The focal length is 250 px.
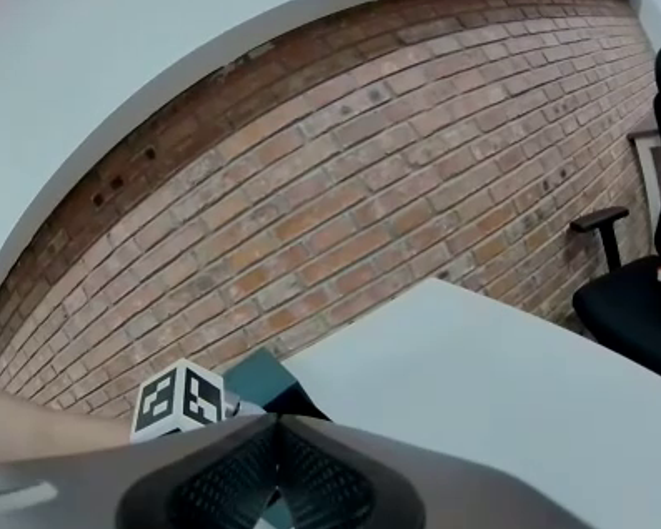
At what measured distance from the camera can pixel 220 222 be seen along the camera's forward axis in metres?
0.552

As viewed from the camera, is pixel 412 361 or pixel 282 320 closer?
pixel 412 361

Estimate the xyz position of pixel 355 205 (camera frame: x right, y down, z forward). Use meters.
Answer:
(0.060, -0.138, 0.595)

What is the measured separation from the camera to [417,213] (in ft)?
2.031

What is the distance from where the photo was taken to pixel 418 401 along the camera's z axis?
0.313m

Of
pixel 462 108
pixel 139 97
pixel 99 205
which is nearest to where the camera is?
pixel 139 97

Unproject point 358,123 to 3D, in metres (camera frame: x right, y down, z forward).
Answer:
(0.075, -0.332, 0.573)

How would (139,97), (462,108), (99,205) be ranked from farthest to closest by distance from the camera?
(462,108) > (99,205) > (139,97)

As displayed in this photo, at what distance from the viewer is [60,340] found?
50.4 cm

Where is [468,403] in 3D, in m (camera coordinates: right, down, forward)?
(0.176, 0.163, 0.271)

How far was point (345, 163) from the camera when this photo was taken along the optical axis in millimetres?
579

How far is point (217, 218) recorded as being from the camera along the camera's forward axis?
0.551 metres

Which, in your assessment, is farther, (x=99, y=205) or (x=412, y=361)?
(x=99, y=205)

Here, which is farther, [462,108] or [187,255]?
[462,108]

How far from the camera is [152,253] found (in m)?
0.533

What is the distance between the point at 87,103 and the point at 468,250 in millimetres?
968

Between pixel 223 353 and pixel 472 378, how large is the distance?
55.8 cm

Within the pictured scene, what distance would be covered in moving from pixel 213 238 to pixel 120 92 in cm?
38.6

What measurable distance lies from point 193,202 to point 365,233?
415mm

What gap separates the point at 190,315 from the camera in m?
0.566

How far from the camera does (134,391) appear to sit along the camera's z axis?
56.2 centimetres

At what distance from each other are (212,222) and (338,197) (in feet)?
0.993

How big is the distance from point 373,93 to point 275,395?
68.4 cm
